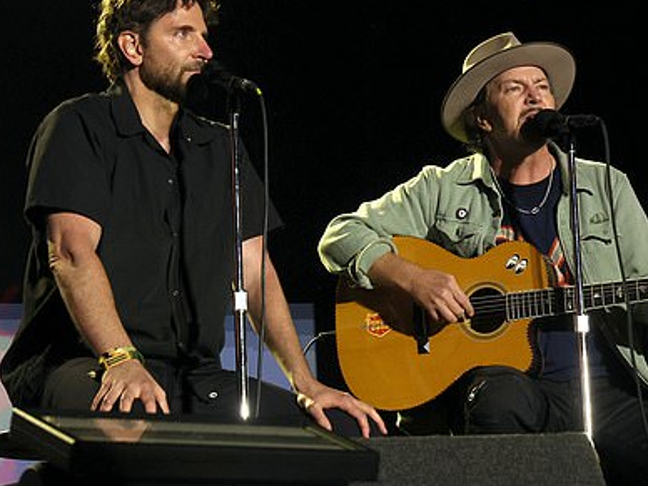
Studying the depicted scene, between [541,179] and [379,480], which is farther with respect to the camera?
[541,179]

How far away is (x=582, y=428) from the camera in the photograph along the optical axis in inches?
160

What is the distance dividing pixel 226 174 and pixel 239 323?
0.55m

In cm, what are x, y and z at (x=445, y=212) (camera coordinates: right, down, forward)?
(39, -10, 458)

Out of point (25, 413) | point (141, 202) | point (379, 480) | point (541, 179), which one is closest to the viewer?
point (25, 413)

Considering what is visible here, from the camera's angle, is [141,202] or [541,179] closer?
[141,202]

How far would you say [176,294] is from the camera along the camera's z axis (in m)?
3.80

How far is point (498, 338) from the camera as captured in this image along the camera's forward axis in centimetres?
437

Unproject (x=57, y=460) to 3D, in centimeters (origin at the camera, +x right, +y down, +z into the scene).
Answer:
(-37, 30, 199)

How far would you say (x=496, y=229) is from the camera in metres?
4.53

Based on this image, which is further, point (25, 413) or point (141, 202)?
point (141, 202)

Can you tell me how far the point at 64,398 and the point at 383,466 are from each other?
0.95 metres

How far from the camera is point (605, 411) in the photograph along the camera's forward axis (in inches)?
162

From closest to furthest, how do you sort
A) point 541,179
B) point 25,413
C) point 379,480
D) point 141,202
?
point 25,413 → point 379,480 → point 141,202 → point 541,179

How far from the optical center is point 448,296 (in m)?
4.22

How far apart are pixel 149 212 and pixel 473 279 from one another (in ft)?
3.85

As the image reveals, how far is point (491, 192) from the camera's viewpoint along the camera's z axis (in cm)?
453

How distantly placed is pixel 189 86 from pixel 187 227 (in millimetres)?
380

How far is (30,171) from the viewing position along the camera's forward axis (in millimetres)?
3745

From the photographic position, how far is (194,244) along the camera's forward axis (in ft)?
12.7

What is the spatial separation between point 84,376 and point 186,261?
22.3 inches

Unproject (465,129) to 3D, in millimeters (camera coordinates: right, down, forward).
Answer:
(480, -386, 4886)

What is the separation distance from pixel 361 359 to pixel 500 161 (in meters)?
0.79
